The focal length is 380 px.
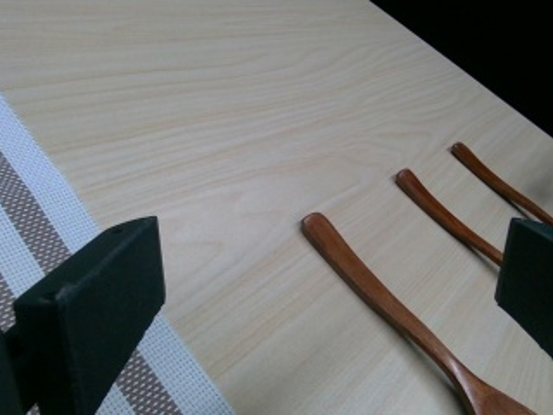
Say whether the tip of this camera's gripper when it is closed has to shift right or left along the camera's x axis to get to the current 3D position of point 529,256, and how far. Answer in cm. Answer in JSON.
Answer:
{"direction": "right", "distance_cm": 4.3}

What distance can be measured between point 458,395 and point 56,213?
19.9 cm

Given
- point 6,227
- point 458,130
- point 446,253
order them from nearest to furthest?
point 6,227 → point 446,253 → point 458,130

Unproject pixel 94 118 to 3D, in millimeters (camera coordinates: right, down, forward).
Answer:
(-98, -48, 208)

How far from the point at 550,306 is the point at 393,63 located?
15.38 inches

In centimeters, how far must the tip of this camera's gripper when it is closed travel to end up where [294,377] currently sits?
7.4

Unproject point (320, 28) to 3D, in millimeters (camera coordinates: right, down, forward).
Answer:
(48, -194, 404)

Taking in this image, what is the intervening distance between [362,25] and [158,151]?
363 millimetres

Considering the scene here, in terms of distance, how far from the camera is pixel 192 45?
0.29 m

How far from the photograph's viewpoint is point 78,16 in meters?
0.27

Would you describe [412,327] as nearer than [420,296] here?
Yes

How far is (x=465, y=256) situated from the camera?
237 mm

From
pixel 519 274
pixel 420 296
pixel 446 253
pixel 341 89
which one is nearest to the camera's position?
pixel 519 274

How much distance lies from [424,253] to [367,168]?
72 mm

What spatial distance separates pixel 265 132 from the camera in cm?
25.2

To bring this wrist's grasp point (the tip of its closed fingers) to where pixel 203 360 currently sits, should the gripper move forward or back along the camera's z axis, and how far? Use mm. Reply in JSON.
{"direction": "forward", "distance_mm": 33}

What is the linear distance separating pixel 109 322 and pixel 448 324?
180 millimetres

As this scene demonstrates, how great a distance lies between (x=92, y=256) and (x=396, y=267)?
174 millimetres

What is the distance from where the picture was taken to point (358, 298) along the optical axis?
188 mm

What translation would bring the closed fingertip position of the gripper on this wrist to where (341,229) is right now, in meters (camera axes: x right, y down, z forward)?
(0.022, 0.005, 0.103)

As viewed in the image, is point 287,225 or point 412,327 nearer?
point 412,327

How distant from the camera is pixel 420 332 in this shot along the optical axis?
0.17 meters

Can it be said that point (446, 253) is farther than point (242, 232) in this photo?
Yes

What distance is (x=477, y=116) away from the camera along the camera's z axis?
0.40 meters

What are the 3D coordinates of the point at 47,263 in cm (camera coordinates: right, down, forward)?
(-8.8, 2.2, 15.0)

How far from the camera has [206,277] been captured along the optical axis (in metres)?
0.17

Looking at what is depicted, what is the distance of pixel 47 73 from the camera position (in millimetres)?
219
